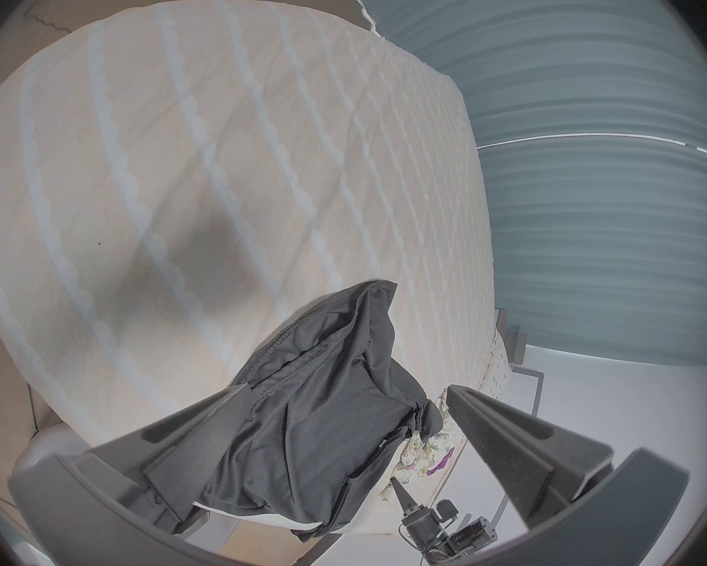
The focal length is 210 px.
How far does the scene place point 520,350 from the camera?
152.9cm

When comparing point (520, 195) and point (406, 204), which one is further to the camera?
point (520, 195)

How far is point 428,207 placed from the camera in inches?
17.55

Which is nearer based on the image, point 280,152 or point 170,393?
point 170,393

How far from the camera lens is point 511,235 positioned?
1.270 m

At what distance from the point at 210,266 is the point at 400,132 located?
41.0cm

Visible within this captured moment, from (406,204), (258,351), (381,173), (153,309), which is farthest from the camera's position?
(406,204)

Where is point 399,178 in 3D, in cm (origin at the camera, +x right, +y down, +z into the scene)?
(8.4, -19.1, 36.1)

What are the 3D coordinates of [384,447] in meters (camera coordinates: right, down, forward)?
(0.071, 0.358, 0.387)

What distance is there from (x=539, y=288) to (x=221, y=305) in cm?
192.9

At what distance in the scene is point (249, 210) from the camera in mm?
184

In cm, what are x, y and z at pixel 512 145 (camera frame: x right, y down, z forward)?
(94.8, -82.2, 94.7)

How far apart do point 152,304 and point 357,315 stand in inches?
9.00

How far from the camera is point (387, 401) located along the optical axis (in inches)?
14.83

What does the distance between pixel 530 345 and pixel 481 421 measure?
7.424ft

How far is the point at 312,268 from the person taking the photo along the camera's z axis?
9.51 inches

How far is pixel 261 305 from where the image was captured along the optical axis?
200mm

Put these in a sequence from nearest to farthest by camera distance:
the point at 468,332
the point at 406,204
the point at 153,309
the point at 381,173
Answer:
the point at 153,309
the point at 381,173
the point at 406,204
the point at 468,332

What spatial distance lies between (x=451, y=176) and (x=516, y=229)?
1.061 m

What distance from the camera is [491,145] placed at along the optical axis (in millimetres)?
1020

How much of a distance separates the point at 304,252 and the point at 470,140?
1.016m

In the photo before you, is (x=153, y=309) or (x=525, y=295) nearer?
(x=153, y=309)

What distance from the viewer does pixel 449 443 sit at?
1.636 feet
